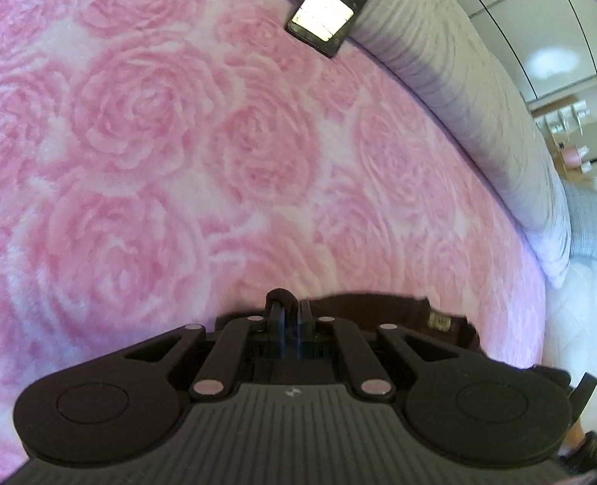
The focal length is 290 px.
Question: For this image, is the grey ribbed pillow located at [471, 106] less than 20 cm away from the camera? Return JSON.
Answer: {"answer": false}

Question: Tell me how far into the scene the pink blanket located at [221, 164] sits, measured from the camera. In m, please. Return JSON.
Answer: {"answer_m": 0.192}

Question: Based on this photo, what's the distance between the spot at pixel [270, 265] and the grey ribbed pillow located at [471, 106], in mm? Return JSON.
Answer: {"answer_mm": 467}

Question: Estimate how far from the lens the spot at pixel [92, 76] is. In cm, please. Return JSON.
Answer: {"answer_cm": 13.8}

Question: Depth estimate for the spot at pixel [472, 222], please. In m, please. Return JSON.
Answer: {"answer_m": 0.436}

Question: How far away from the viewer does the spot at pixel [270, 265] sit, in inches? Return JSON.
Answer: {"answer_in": 7.8}

